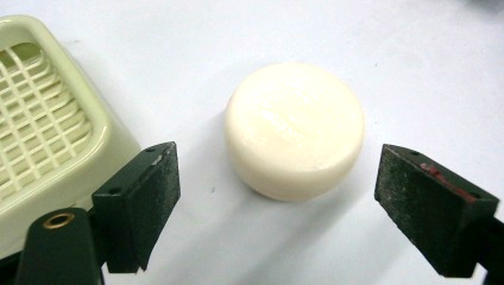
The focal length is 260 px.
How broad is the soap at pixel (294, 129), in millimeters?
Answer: 60 millimeters.
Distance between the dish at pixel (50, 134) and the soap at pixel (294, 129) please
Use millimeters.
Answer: 124 millimeters.
